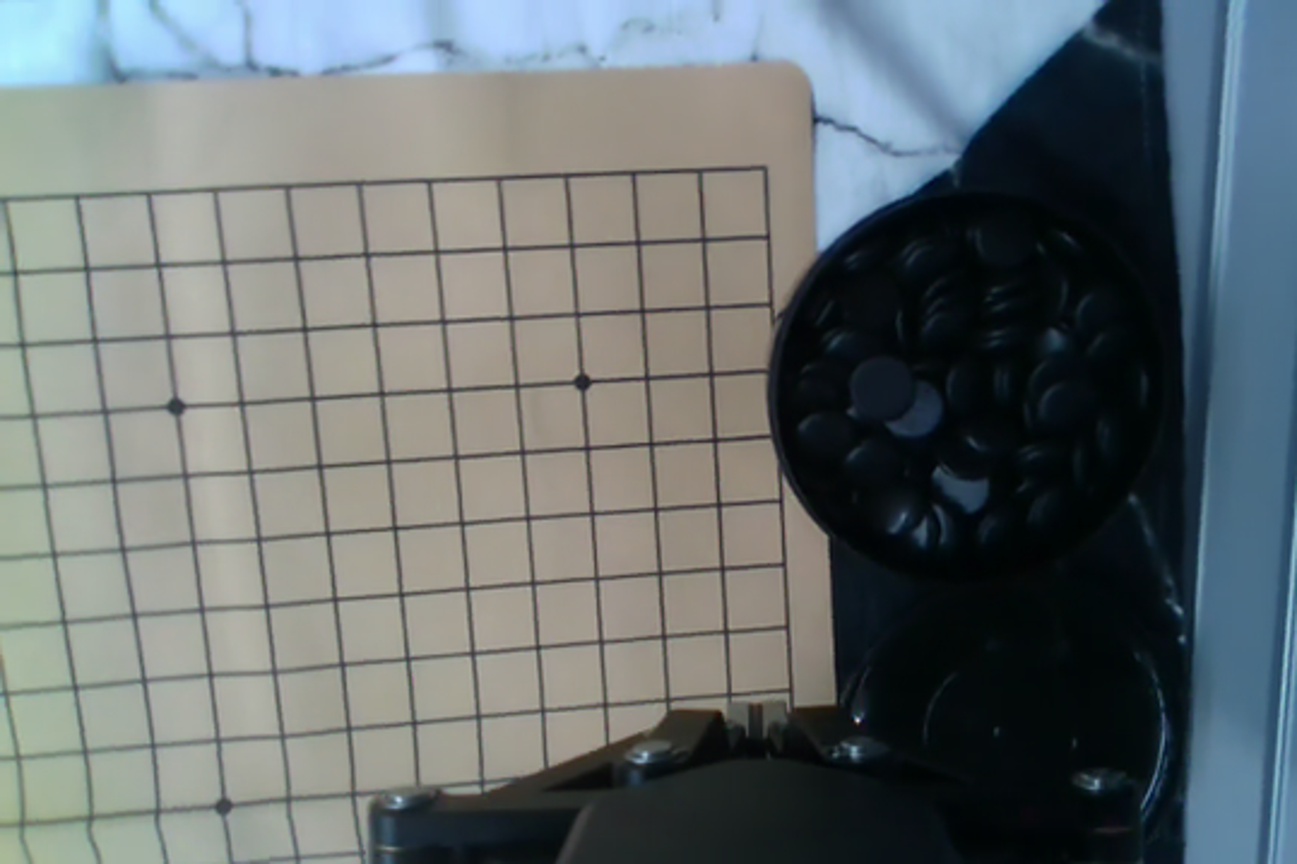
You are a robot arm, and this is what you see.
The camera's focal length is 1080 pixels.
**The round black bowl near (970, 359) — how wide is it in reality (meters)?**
roughly 0.125 m

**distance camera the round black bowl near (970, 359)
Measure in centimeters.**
roughly 35.1 cm

